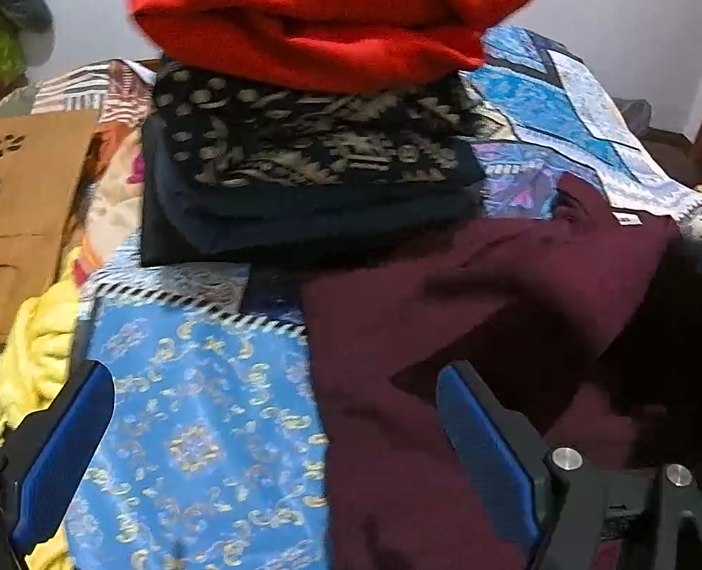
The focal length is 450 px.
Where in the image can you see a patterned blue bedspread? -> (x=201, y=431)
From this vantage point, how far off is the spot at (x=534, y=523)? -> Close to 6.7 centimetres.
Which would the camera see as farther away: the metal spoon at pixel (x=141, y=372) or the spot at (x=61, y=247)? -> I can't find the metal spoon in this picture.
